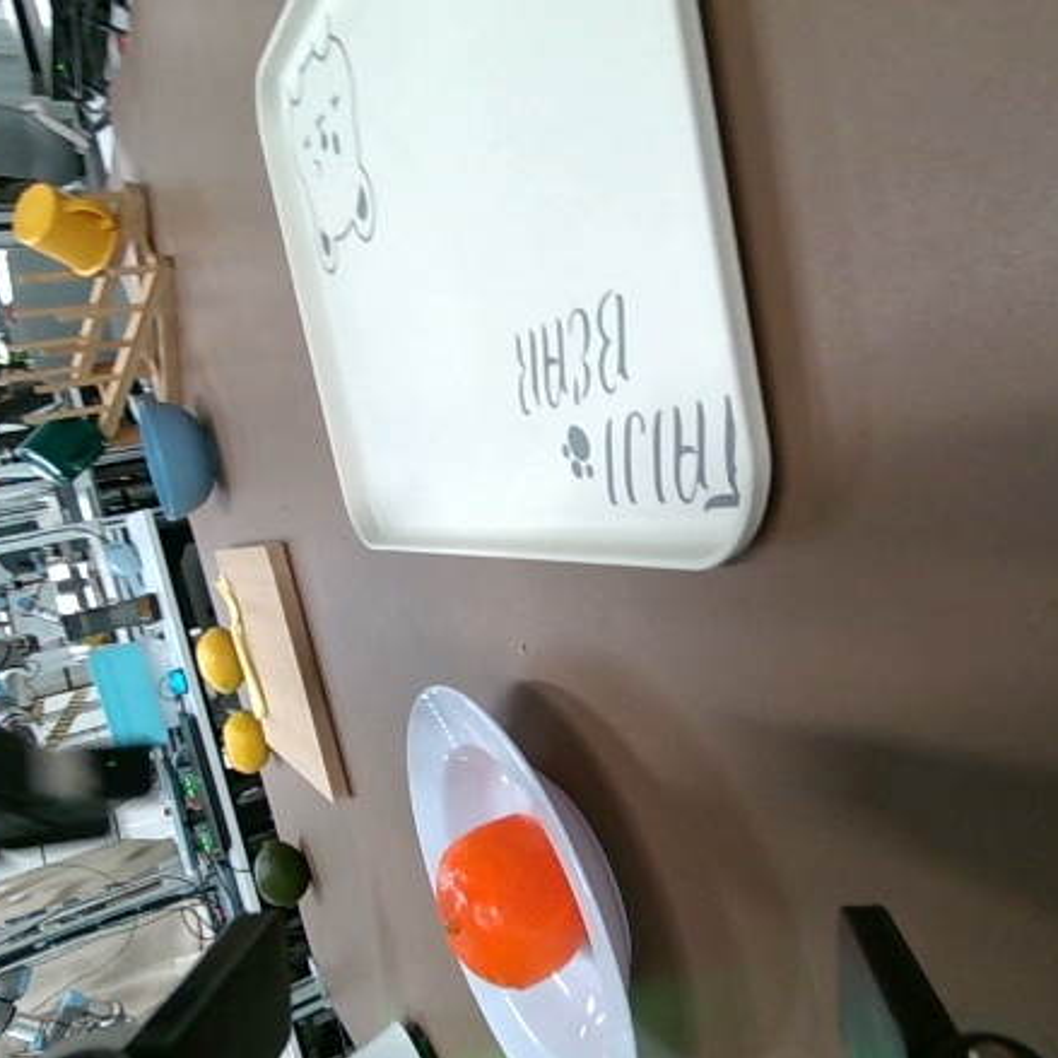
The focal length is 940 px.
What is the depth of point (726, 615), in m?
0.287
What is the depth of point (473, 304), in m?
0.374
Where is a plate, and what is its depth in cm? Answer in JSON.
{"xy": [565, 1035], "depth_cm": 44.2}
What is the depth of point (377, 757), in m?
0.718
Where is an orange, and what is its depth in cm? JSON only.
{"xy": [512, 917], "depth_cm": 39.1}
